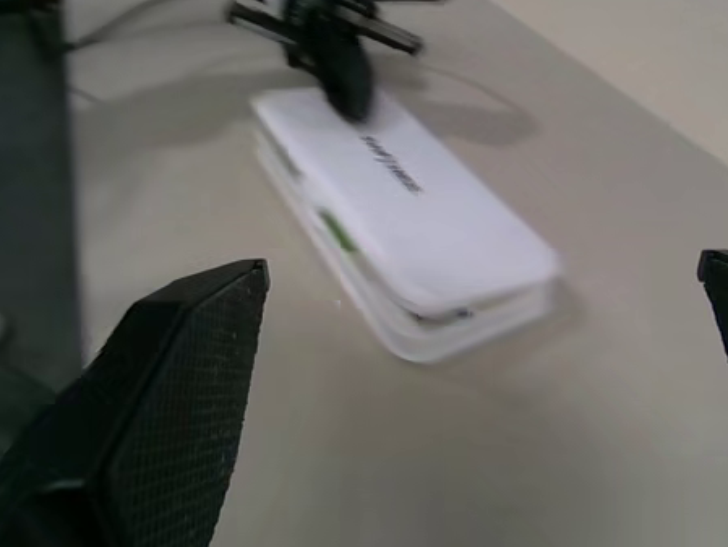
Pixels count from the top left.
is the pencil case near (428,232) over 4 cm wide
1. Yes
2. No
1
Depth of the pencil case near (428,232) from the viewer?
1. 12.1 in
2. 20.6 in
1
